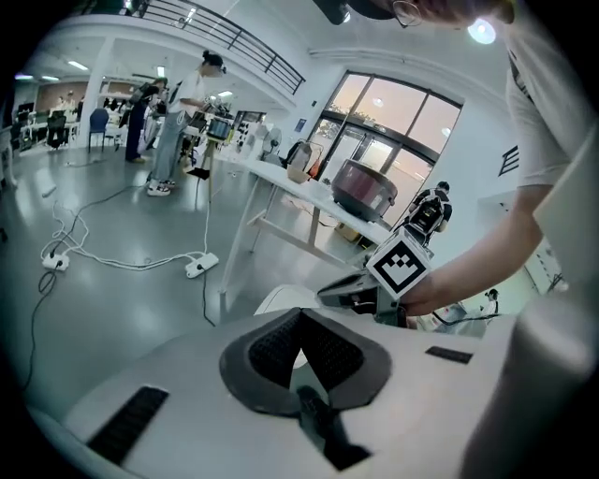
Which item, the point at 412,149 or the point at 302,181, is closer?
the point at 302,181

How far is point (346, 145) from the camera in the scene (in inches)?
131.98

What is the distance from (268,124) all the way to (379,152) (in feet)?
12.368

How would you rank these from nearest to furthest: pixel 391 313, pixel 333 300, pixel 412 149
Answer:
pixel 391 313, pixel 333 300, pixel 412 149

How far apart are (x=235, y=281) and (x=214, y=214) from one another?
0.872 meters

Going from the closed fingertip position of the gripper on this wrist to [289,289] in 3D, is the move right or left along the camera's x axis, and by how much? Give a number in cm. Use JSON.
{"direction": "left", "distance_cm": 5.4}

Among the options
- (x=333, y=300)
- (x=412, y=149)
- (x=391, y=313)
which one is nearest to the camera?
(x=391, y=313)

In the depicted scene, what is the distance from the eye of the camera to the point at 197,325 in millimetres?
563

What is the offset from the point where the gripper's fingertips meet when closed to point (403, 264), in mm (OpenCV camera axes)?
(127, -22, 51)

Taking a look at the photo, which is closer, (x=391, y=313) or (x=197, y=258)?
(x=391, y=313)

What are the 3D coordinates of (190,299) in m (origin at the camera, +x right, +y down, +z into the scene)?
(-0.617, 0.335, 0.639)

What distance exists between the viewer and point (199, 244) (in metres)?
0.978

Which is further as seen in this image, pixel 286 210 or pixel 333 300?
pixel 286 210

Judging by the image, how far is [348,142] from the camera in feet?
10.849

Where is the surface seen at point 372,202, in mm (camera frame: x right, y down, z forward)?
(313, -164, 566)

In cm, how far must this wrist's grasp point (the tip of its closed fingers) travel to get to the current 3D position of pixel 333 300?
13.9

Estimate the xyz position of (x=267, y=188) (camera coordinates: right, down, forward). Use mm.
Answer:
(-803, -1233, 3207)

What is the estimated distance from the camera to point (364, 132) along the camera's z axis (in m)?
3.021

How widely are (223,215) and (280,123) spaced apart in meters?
4.606

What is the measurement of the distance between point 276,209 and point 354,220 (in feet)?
6.564

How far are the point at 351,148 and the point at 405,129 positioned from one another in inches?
58.79

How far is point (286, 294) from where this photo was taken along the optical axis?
0.532 m

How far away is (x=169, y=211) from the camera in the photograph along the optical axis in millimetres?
1050

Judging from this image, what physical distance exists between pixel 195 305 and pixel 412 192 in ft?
13.414

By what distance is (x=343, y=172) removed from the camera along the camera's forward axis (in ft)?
1.895

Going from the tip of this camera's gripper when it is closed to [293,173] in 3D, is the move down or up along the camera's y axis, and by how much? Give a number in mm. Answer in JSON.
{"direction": "up", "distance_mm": 334}

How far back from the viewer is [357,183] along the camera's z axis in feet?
1.770
